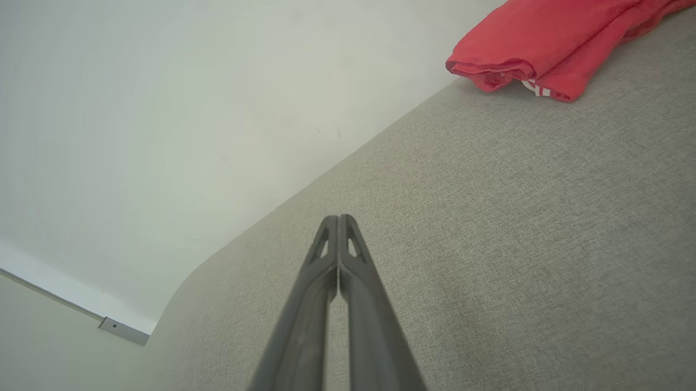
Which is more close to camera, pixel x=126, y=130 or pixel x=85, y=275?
Looking at pixel x=126, y=130 and pixel x=85, y=275, the camera sits closer to pixel x=126, y=130.
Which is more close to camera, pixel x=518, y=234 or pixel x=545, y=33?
Looking at pixel x=518, y=234 and pixel x=545, y=33, the camera sits closer to pixel x=518, y=234.
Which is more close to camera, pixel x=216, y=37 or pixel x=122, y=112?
Looking at pixel x=216, y=37 and pixel x=122, y=112, the camera sits closer to pixel x=216, y=37.
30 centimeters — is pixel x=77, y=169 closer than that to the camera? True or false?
False
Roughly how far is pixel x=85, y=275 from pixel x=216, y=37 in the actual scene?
The straight-line distance between pixel x=85, y=275 and pixel x=216, y=37 is 104.7 centimeters.
